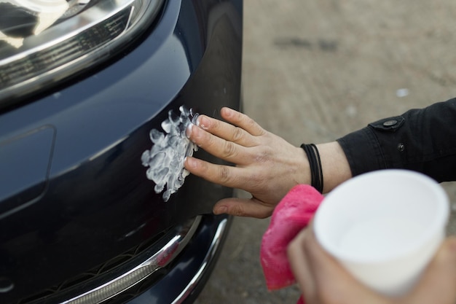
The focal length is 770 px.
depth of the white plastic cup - 55.2 centimeters.
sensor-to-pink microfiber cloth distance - 60.9 centimeters.
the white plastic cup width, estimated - 9.4 centimeters.
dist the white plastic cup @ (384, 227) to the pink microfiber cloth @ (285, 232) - 8.9 centimeters.
